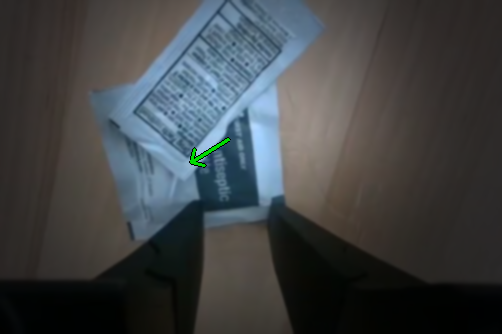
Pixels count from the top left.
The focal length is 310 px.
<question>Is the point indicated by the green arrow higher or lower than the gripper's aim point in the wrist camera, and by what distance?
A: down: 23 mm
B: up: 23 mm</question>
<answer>B</answer>
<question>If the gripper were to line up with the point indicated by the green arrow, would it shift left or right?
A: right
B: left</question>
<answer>B</answer>
